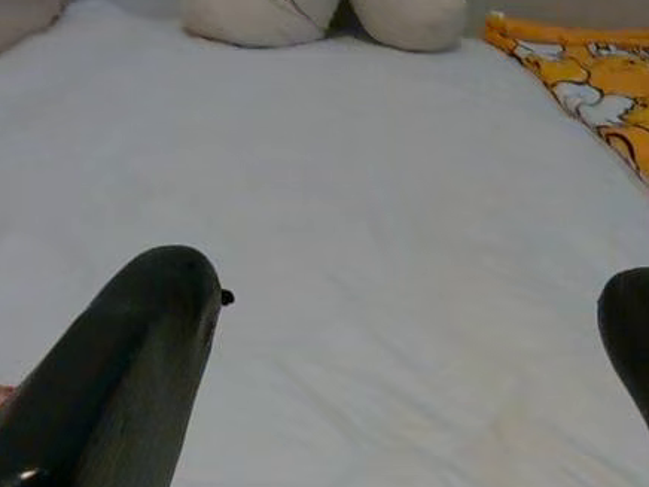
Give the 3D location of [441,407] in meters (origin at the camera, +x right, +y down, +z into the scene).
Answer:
(0.066, 0.093, 0.340)

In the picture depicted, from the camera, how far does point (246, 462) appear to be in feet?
0.990

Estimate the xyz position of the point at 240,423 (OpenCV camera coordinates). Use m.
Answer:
(-0.044, 0.094, 0.322)

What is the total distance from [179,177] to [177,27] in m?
0.548

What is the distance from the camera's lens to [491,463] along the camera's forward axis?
1.011 feet

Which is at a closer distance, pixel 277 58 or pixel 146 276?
pixel 146 276

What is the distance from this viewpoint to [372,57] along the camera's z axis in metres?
0.945

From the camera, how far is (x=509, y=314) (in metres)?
0.417

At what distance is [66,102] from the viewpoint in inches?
27.92

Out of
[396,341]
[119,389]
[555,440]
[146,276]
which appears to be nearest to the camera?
[119,389]

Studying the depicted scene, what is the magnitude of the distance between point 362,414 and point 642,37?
1.075 meters

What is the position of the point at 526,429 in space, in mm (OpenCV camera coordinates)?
(112, 103, 329)

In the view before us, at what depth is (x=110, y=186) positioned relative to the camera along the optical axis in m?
0.543

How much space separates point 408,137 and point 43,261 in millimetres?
404

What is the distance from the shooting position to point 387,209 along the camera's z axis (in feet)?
1.772

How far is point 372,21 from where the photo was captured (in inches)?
38.58

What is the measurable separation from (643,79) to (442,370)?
735 mm

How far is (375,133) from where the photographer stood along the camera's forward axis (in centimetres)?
68.8

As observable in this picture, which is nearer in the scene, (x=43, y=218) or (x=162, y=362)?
(x=162, y=362)

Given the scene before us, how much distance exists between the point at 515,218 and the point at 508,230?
0.084 ft

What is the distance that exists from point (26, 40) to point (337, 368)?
2.554 ft

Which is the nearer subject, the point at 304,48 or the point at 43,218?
the point at 43,218

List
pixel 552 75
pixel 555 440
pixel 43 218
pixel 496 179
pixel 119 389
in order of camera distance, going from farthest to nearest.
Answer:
pixel 552 75
pixel 496 179
pixel 43 218
pixel 555 440
pixel 119 389
